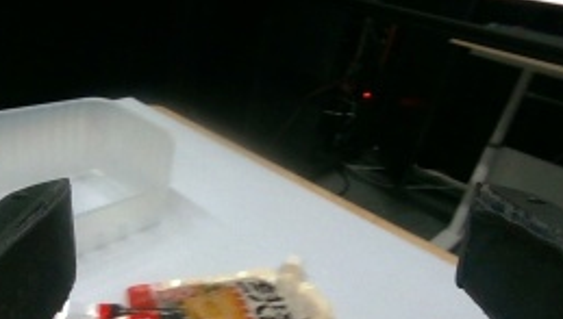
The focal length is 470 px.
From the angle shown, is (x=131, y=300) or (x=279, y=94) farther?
(x=279, y=94)

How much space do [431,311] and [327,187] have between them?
1560 millimetres

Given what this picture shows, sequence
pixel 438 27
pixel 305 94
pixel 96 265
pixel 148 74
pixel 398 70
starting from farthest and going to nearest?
pixel 398 70, pixel 305 94, pixel 148 74, pixel 438 27, pixel 96 265

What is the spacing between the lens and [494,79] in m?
1.95

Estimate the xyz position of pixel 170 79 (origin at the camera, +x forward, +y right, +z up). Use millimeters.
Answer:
(1679, -400, 289)

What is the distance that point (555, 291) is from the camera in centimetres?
7.7

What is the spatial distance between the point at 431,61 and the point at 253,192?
1402mm

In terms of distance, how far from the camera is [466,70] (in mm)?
1993

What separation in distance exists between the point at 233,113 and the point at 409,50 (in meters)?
0.80

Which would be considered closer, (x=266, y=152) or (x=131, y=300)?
(x=131, y=300)

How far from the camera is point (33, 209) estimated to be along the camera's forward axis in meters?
0.08

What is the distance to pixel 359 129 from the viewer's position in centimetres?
219.9

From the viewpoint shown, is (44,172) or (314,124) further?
(314,124)

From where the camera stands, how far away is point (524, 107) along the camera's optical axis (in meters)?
1.80

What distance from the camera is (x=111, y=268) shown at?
15.77 inches

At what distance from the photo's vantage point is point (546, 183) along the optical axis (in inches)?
65.14

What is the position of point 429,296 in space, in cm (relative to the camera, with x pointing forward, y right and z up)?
(46.7, 13.9, -13.1)

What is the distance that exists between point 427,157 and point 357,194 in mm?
394

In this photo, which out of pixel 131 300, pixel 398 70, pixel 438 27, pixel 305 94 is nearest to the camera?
pixel 131 300

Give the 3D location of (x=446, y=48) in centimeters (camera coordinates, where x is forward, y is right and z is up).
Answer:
(168.8, 54.4, 36.9)

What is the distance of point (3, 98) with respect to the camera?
124.4 cm

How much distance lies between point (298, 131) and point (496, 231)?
1724 millimetres

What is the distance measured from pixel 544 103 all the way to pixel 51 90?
1637 millimetres
